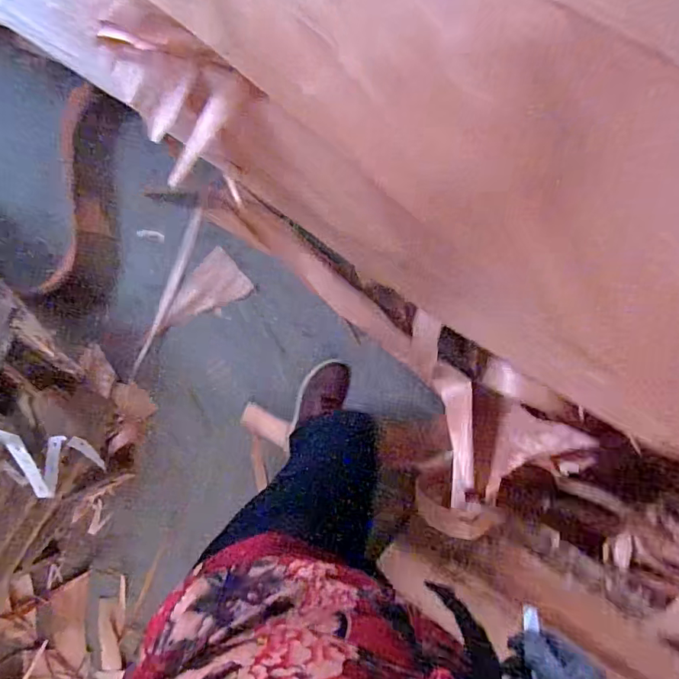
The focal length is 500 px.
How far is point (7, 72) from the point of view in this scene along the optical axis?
1190mm

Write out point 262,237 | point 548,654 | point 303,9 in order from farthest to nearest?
point 262,237 → point 303,9 → point 548,654

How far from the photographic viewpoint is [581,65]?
856 mm

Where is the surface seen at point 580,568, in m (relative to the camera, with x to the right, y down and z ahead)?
(0.411, 0.412, 0.956)

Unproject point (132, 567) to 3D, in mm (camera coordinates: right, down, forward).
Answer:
(-505, 555, 1111)

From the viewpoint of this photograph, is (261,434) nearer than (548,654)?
No

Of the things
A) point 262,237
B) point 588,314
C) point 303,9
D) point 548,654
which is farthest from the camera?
point 262,237

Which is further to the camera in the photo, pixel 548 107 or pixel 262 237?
pixel 262 237

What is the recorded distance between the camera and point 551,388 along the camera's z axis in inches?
41.95

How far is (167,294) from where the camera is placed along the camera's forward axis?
1160mm

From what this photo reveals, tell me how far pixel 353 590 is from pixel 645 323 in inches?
30.67

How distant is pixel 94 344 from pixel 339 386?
59.9cm

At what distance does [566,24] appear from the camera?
832mm

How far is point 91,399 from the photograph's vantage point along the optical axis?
1.090 m

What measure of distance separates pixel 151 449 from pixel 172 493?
11.9 cm

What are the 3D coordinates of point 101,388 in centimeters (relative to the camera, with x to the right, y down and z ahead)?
(-56.9, 11.9, 110.6)

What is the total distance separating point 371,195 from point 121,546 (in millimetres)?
969

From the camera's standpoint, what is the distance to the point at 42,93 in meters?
1.231

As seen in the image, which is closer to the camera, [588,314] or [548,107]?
[548,107]

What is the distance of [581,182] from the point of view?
36.61 inches

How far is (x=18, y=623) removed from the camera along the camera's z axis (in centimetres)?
103.8

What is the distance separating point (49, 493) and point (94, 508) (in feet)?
2.284

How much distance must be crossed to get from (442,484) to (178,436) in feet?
1.972
